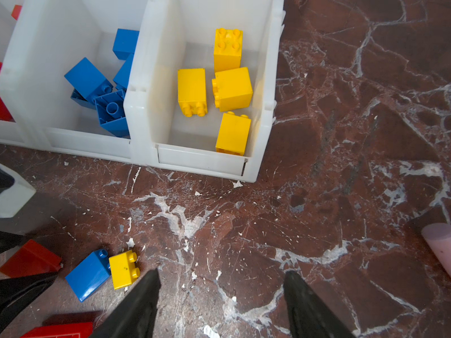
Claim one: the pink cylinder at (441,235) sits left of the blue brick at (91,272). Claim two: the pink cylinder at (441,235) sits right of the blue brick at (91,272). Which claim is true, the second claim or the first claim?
The second claim
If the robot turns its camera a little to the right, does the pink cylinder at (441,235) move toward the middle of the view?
Yes
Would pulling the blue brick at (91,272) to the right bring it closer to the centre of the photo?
Yes
